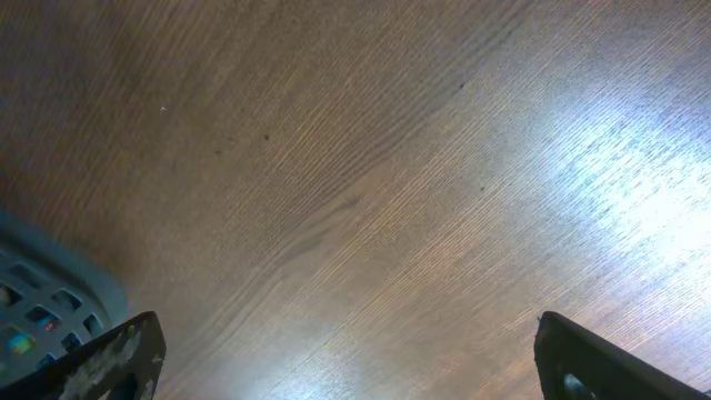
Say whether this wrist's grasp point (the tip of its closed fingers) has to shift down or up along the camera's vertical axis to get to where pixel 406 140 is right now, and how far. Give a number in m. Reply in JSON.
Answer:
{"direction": "up", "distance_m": 0.079}

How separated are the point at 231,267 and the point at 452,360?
22.6 cm

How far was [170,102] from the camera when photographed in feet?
0.89

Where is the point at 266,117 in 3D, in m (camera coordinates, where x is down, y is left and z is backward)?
(-0.061, 0.065, -0.270)

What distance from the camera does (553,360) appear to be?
86 mm

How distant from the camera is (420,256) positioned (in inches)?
12.04

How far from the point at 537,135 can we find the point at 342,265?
0.18 metres

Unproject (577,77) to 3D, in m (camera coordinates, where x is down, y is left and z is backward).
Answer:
(-0.085, -0.156, -0.248)

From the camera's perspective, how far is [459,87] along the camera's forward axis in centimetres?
25.5

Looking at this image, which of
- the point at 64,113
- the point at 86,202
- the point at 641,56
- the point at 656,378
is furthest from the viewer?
the point at 86,202

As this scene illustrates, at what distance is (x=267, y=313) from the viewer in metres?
0.34

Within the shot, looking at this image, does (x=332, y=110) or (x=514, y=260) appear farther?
(x=514, y=260)

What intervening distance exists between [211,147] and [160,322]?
0.19 meters

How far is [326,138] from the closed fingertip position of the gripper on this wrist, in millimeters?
197

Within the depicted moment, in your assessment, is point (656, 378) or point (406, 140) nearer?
point (656, 378)

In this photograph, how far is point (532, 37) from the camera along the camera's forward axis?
0.24 metres

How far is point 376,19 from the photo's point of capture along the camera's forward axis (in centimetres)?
24.2

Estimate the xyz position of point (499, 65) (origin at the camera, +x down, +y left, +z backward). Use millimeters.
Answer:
(-93, -102, -248)

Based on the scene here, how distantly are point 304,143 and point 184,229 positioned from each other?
0.431ft

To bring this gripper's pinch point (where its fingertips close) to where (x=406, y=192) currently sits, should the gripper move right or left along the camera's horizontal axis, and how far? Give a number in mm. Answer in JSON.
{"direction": "right", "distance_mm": 43}

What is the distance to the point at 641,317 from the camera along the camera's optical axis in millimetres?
316

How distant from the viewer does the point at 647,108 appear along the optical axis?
253mm

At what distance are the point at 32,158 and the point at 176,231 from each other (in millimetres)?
127

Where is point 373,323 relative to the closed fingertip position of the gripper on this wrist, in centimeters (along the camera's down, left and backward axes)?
(8.1, -2.0, -23.9)

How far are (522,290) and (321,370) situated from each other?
206 millimetres

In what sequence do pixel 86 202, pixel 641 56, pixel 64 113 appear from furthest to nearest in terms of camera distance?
1. pixel 86 202
2. pixel 64 113
3. pixel 641 56

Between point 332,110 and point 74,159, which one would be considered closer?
point 332,110
